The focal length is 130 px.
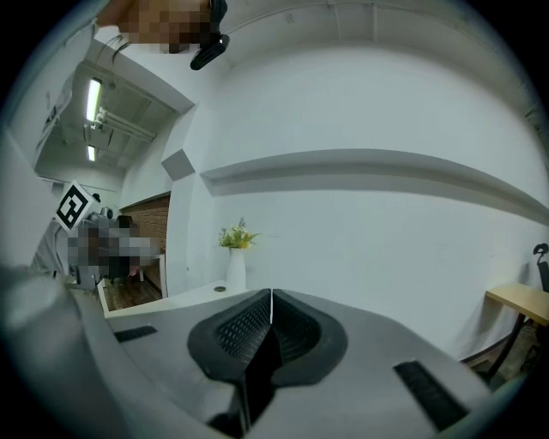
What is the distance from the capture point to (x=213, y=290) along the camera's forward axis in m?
0.574

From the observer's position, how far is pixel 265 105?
0.704m

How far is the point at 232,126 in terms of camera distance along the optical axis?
799 millimetres

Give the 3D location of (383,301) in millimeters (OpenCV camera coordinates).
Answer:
(587, 424, 503)

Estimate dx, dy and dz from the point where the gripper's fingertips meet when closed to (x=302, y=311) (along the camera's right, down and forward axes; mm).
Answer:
(25, 4, -34)

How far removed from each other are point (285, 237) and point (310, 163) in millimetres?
458

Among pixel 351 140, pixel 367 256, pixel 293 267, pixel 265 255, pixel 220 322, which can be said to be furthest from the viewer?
pixel 265 255

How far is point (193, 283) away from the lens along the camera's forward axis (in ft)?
2.805

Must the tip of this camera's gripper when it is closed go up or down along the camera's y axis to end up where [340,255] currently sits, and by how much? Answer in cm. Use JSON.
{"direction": "down", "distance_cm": 12.0}

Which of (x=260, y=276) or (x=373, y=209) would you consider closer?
(x=373, y=209)

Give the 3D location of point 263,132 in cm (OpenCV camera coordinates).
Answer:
(-6.0, -53.6, 68.3)

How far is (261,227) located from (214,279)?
1.966ft

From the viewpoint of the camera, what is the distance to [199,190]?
0.904 meters

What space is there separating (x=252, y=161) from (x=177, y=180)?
77.4 centimetres

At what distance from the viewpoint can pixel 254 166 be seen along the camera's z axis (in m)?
0.785

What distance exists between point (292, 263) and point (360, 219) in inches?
17.59

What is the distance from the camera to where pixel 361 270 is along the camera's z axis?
574 millimetres

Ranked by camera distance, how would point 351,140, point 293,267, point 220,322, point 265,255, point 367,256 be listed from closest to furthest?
point 220,322, point 351,140, point 367,256, point 293,267, point 265,255

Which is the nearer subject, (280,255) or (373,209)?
(373,209)

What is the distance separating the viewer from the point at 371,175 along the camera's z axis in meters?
0.582

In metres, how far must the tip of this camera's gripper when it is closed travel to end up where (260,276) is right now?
0.759

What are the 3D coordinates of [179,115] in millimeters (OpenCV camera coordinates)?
(-941, -1070, 903)

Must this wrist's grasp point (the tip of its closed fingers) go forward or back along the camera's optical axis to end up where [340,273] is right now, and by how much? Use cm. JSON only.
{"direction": "forward", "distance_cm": 51.0}

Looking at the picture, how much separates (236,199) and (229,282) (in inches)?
23.18

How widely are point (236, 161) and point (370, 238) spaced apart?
0.873 m

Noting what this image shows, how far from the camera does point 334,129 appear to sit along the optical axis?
1.734ft

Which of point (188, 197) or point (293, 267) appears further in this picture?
point (188, 197)
